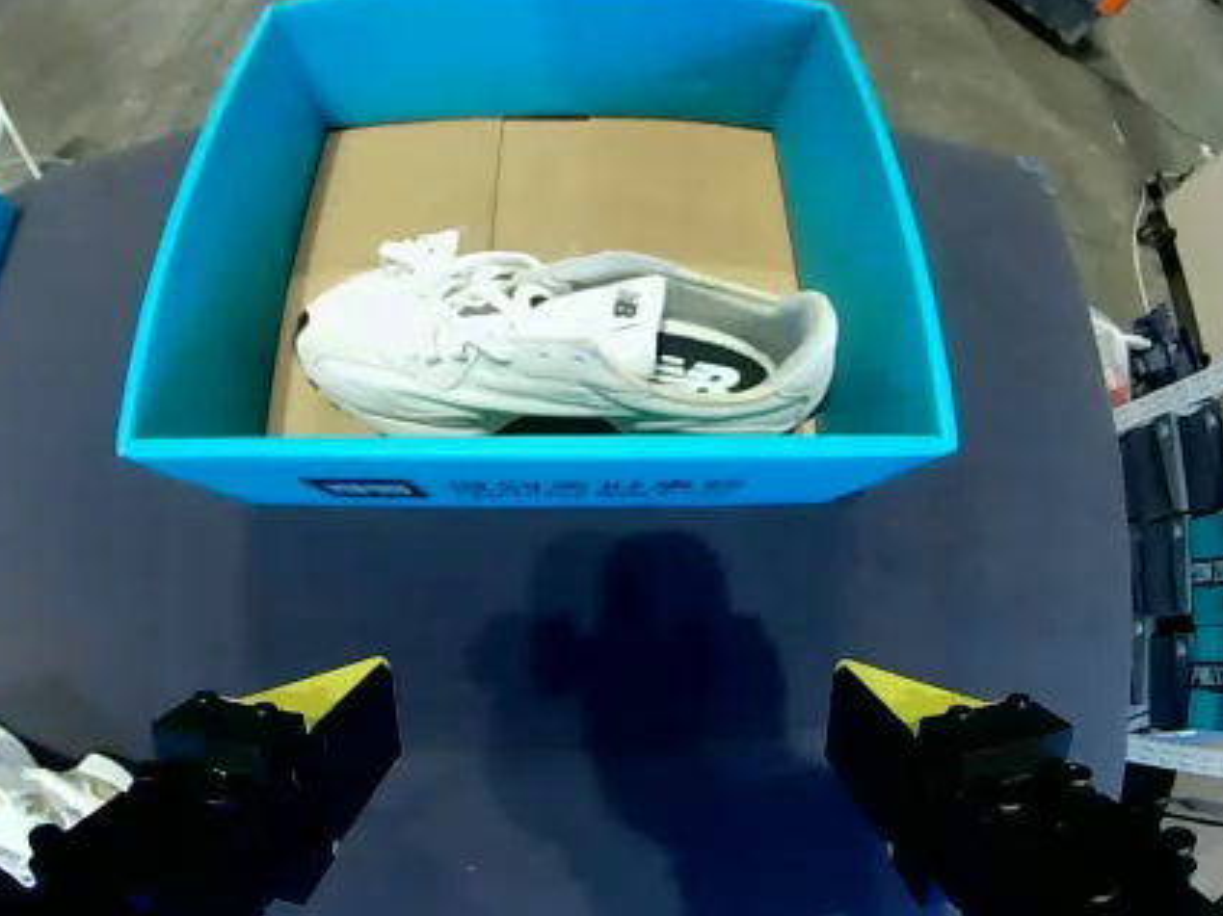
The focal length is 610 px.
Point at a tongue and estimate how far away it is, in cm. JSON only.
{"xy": [617, 316], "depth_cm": 26.5}
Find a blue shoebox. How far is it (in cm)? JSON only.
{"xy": [507, 44], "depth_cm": 33.5}
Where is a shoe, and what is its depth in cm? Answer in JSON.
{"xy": [438, 345], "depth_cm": 28.0}
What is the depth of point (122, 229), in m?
0.38
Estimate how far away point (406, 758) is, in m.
0.31
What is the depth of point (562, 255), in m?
0.39
